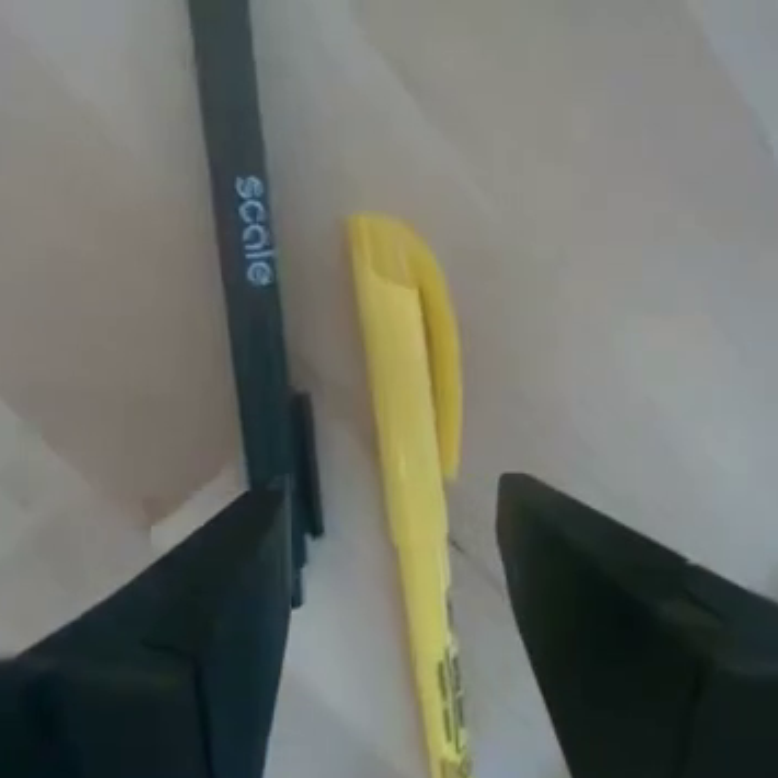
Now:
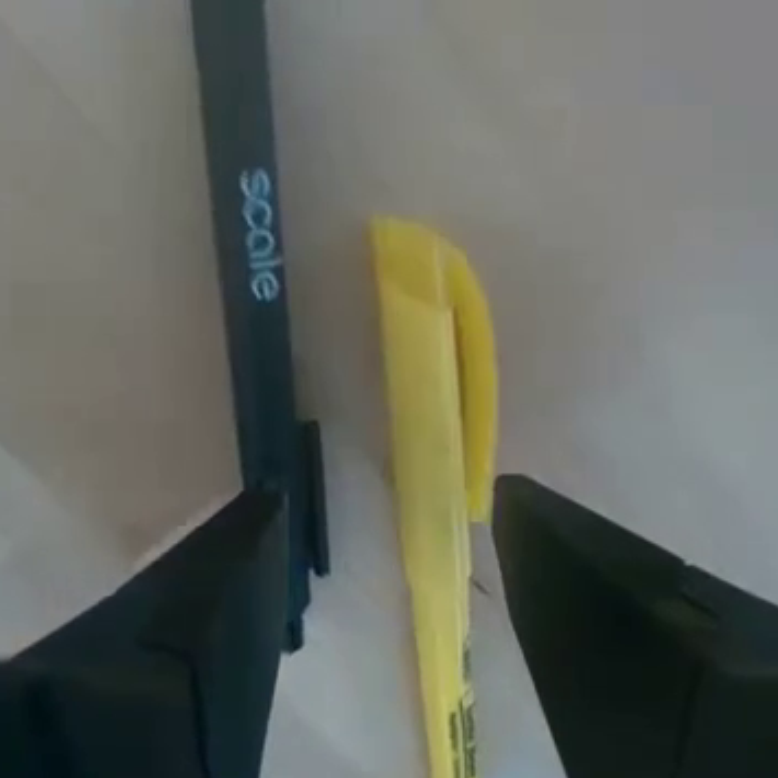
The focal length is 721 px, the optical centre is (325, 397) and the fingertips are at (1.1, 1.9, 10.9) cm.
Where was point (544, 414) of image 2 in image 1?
[508, 386]
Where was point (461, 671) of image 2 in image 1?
[445, 622]
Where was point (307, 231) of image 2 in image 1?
[294, 226]
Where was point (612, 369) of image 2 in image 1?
[562, 343]
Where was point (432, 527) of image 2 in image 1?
[414, 493]
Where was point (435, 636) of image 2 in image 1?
[420, 591]
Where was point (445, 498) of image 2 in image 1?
[423, 465]
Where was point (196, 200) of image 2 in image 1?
[196, 201]
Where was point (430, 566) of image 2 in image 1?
[414, 529]
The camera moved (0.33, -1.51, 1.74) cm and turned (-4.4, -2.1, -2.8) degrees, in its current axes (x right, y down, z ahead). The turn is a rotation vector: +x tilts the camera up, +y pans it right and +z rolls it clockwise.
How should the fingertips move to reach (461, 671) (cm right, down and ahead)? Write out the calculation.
In image 1: (445, 622)
Lens distortion: small
With the camera's turn undone = (445, 622) rotated by (4.4, 2.1, 2.8) degrees = (460, 570)
Shift in y = 570 - 671 = -101 px
Pixels from centre = 570 - 397 = 173 px
Depth = (focal length · move down - pixels from centre · move ahead) / shift = (721 · (-1.51) - 173 · 1.74) / (-101) = (-1088.71 - 301.02) / (-101) = -1389.73 / (-101) = 13.8 cm
Right of the camera = (x - centre x) · depth / focal length = (461 - 325) · 13.8 / 721 = 2.6 cm
Down from the camera = (y - centre y) · depth / focal length = (671 - 397) · 13.8 / 721 = 5.2 cm
Offset = (right, down, depth) - fingertips = (2.6, 5.2, 13.8) - (1.1, 1.9, 10.9) = (1.5, 3.3, 2.9) cm
Between the fingers? no
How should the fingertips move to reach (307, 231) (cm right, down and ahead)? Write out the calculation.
In image 1: (294, 226)
Lens distortion: small
With the camera's turn undone = (294, 226) rotated by (4.4, 2.1, 2.8) degrees = (330, 166)
Shift in y = 166 - 231 = -65 px
Pixels from centre = 166 - 397 = -231 px
Depth = (focal length · move down - pixels from centre · move ahead) / shift = (721 · (-1.51) - (-231) · 1.74) / (-65) = (-1088.71 - (-401.94)) / (-65) = -686.77 / (-65) = 10.6 cm
Right of the camera = (x - centre x) · depth / focal length = (307 - 325) · 10.6 / 721 = -0.3 cm
Down from the camera = (y - centre y) · depth / focal length = (231 - 397) · 10.6 / 721 = -2.4 cm
Offset = (right, down, depth) - fingertips = (-0.3, -2.4, 10.6) - (1.1, 1.9, 10.9) = (-1.4, -4.3, -0.3) cm
Between the fingers? no
